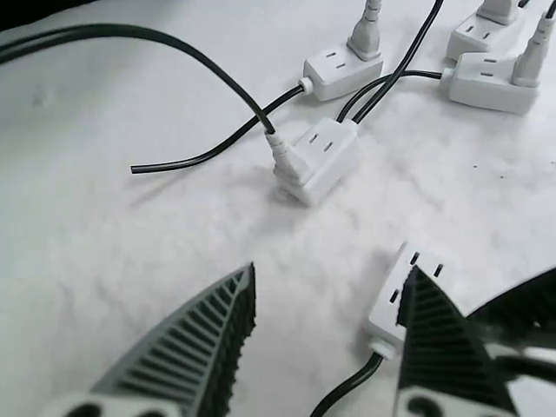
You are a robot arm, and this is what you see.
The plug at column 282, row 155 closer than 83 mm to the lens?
Nope
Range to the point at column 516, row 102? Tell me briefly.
It's 233 mm away.
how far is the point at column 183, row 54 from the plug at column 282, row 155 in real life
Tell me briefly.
roughly 181 mm
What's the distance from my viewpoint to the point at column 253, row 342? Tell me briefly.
Close to 202 mm.
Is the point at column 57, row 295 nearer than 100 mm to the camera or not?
Nope
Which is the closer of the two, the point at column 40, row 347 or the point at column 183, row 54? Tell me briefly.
Looks like the point at column 40, row 347.
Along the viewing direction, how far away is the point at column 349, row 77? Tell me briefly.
It's roughly 255 mm from the lens.
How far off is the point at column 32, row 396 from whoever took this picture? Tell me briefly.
It's 209 mm away.
